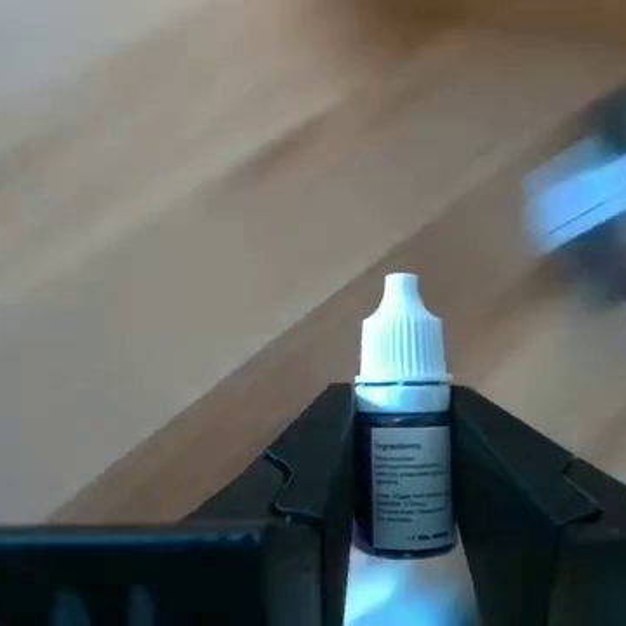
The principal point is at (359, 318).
Tell me the x, y and z of the bottle as seen from the camera, in inches, with x forward, y left, z up. -> 3.7, -0.3, -0.4
